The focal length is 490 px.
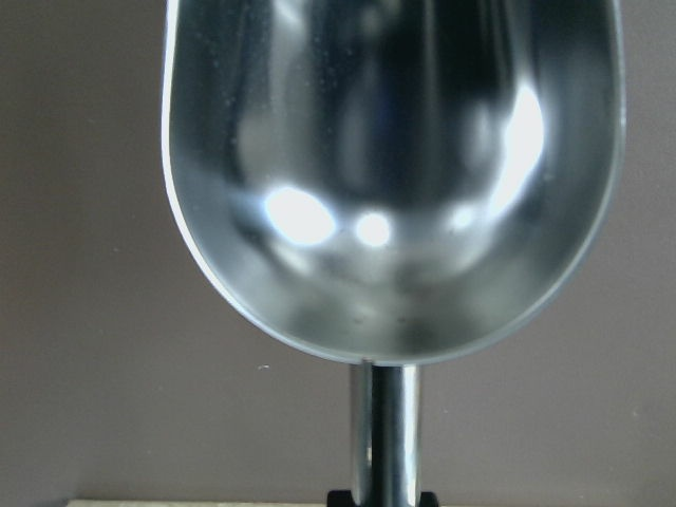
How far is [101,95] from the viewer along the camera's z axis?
0.209m

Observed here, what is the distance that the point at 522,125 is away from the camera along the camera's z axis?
14.1cm

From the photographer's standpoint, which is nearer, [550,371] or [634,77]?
[634,77]

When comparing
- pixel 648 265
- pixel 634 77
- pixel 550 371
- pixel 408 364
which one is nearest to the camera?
pixel 408 364

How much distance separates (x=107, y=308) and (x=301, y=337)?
16.5 cm

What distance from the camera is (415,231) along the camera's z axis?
0.463ft

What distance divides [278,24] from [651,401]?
25.0 cm

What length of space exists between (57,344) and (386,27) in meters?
0.228

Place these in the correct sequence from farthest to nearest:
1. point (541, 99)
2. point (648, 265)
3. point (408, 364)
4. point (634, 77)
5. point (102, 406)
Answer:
point (102, 406) > point (648, 265) > point (634, 77) > point (541, 99) > point (408, 364)

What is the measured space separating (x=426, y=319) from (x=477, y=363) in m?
0.131

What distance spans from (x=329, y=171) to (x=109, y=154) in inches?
4.99

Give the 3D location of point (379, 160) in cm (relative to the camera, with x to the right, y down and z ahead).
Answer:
(1.2, -2.7, 14.2)

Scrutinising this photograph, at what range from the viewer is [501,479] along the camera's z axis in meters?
0.270

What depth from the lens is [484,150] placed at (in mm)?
142

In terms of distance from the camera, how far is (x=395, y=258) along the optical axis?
0.139 metres

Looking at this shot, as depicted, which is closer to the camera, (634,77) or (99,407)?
(634,77)

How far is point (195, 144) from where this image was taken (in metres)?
0.134

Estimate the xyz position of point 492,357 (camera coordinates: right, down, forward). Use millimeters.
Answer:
(76, 53, 243)

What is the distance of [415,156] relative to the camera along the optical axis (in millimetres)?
142

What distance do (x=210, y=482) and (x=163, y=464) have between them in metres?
0.029

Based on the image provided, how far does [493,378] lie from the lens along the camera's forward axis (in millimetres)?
248

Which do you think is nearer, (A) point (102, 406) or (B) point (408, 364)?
(B) point (408, 364)

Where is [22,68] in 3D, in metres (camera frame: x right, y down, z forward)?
(-0.135, -0.078, 0.207)
